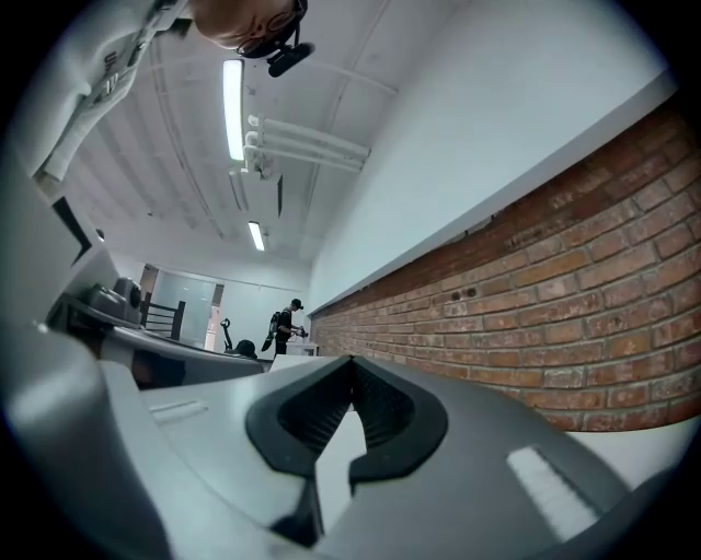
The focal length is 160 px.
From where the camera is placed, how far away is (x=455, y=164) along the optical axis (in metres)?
0.468

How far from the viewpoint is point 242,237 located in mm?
4137

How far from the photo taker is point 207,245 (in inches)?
153.15

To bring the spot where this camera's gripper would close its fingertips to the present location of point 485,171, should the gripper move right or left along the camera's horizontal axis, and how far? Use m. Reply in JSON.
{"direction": "right", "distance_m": 0.393}

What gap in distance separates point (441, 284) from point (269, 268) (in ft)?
15.126

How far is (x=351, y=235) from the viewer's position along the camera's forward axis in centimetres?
152.9

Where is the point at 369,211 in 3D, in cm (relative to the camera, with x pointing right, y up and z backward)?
(12.1, 49.3, -118.6)

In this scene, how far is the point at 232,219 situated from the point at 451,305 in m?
4.444

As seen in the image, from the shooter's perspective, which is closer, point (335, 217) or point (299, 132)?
point (299, 132)

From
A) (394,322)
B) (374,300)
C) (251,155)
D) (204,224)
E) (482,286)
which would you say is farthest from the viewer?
(204,224)

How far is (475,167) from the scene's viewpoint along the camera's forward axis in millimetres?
388

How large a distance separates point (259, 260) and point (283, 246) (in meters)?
0.938

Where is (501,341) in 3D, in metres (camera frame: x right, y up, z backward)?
(0.443, -0.194, -0.380)

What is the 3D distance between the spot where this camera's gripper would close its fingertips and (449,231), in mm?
601

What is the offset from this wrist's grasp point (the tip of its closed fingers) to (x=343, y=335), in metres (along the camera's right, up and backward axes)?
(-0.100, -0.562, -1.591)

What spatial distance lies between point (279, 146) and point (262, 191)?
2.542ft

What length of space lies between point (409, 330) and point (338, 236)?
4.888 feet

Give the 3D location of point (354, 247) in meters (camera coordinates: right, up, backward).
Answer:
(0.007, 0.250, -1.377)

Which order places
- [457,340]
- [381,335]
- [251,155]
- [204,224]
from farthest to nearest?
[204,224]
[251,155]
[381,335]
[457,340]

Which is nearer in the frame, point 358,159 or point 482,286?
point 482,286

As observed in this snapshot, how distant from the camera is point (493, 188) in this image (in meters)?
0.340

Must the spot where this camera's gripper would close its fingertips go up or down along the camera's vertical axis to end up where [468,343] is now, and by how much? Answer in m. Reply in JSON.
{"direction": "down", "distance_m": 0.179}

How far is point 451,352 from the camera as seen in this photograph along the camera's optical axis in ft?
1.765

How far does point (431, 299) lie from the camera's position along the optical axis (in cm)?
69.8

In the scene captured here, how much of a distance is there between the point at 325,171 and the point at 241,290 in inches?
148.72

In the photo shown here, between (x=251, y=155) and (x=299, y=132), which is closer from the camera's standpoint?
(x=299, y=132)

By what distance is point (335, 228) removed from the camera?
228.3cm
